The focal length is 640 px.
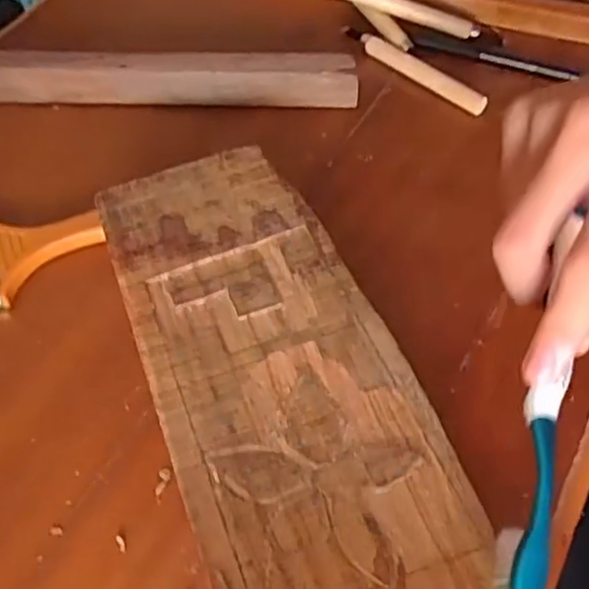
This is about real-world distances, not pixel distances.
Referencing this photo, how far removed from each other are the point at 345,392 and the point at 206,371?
0.065 metres

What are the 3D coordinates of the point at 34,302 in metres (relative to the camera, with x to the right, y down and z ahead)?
(-0.148, 0.007, 0.372)

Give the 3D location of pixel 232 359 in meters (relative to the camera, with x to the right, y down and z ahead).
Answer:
(-0.029, 0.032, 0.297)

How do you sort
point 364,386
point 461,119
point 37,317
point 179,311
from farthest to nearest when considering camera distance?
point 461,119 > point 37,317 > point 179,311 > point 364,386

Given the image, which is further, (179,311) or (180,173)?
(180,173)

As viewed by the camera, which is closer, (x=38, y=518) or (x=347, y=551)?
(x=347, y=551)

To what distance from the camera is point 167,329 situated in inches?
12.35

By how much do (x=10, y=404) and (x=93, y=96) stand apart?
235 millimetres

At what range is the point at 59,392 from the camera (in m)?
0.339

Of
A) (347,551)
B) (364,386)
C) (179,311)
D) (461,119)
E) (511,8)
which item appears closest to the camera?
(347,551)

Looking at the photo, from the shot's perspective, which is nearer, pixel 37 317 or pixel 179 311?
pixel 179 311

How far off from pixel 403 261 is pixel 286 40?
24.1cm

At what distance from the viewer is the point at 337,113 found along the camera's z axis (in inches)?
18.17

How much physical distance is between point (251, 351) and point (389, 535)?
0.106 m

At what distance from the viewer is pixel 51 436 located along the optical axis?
1.059ft

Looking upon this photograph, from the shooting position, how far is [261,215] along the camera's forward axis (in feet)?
1.153

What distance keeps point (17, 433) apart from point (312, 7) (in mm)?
392

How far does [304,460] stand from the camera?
26.5cm

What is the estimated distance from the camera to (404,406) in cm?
27.9

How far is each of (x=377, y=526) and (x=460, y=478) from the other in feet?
0.133

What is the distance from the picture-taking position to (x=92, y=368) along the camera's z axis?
1.132ft

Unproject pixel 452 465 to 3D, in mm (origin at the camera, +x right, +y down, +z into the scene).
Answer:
(66, 73, 260)

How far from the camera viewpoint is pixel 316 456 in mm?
266
